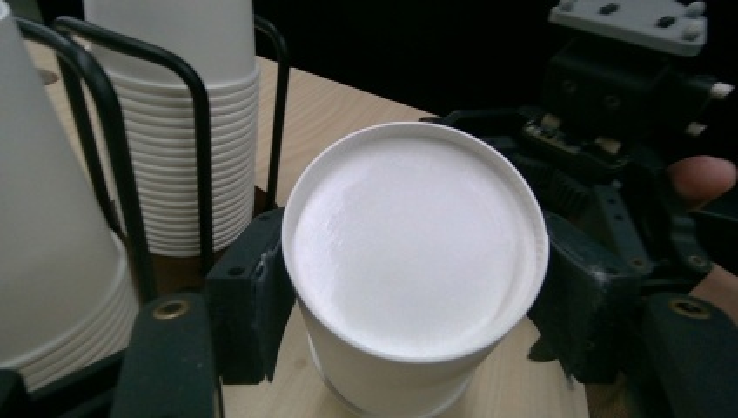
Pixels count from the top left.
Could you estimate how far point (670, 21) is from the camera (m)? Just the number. 0.14
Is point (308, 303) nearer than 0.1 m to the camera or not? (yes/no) yes
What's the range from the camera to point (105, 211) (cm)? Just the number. 20
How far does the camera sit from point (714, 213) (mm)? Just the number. 309
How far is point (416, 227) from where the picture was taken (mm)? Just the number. 84
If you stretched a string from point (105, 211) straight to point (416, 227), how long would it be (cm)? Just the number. 19
